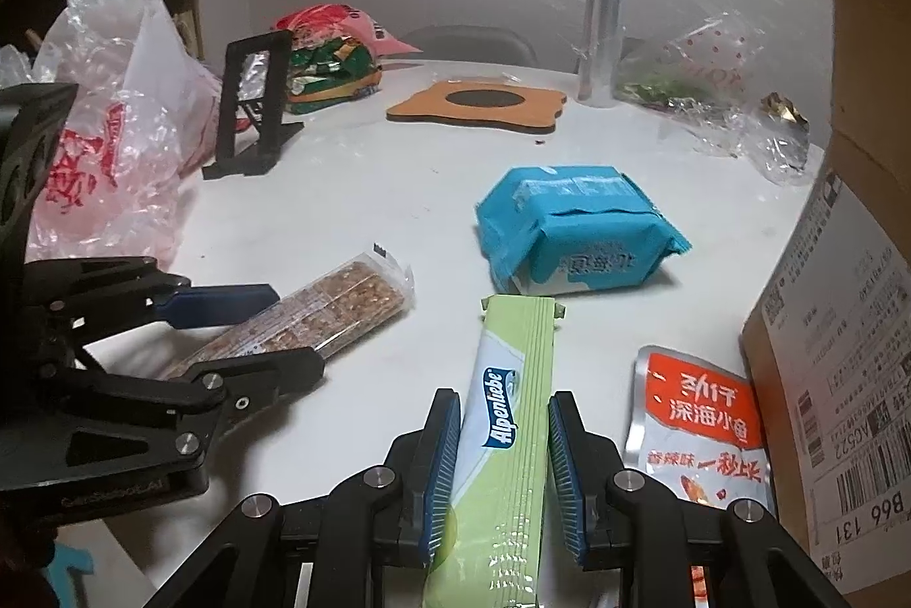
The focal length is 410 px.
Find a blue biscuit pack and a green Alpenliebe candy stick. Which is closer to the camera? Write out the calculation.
Blue biscuit pack: pixel (558, 229), depth ~ 17.4 cm
Green Alpenliebe candy stick: pixel (477, 605), depth ~ 7.8 cm
Compare the depths: 7.8 < 17.4
Answer: green Alpenliebe candy stick
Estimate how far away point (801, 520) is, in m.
0.094
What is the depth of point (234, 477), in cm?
11.9
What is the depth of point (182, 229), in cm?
24.3
